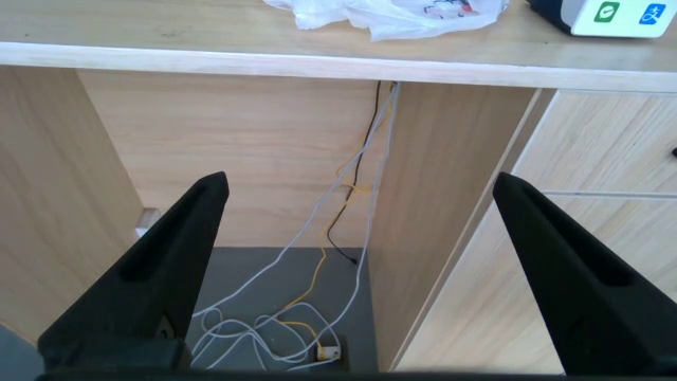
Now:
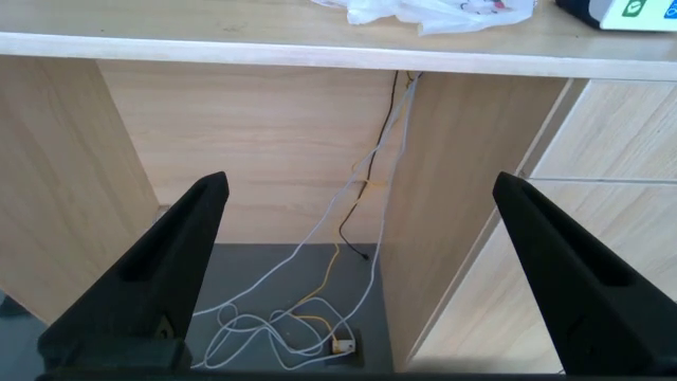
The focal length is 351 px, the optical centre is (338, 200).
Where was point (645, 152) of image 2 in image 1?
[622, 165]
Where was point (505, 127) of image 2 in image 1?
[480, 135]
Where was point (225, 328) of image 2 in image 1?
[209, 333]
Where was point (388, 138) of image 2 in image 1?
[374, 141]
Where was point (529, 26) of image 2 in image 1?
[495, 32]
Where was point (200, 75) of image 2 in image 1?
[179, 77]
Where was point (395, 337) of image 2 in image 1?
[380, 344]
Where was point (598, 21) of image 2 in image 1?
[569, 27]
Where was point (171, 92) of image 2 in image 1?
[151, 94]
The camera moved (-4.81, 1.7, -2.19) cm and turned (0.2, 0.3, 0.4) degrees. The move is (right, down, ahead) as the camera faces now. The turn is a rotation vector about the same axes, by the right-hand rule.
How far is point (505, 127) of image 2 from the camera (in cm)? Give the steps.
In image 1: (480, 135)
Lens distortion: small
Corrected for the turn = (480, 135) rotated by (-0.2, -0.3, -0.4) degrees = (477, 135)
Parallax in x = 477 − 505 = -28 px
Pixels from centre = 477 − 338 = 139 px
Depth = (focal length × move right − pixels from centre × move ahead) / parallax = (351 × (-4.81) − 139 × (-2.19)) / (-28) = (-1688.31 − (-304.41)) / (-28) = -1383.9 / (-28) = 49.4 cm
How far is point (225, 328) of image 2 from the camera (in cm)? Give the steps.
In image 1: (209, 333)
Lens distortion: small
Corrected for the turn = (209, 333) rotated by (-0.2, -0.3, -0.4) degrees = (208, 336)
Parallax in x = 208 − 225 = -17 px
Pixels from centre = 208 − 338 = -130 px
Depth = (focal length × move right − pixels from centre × move ahead) / parallax = (351 × (-4.81) − (-130) × (-2.19)) / (-17) = (-1688.31 − 284.7) / (-17) = -1973.01 / (-17) = 116.1 cm
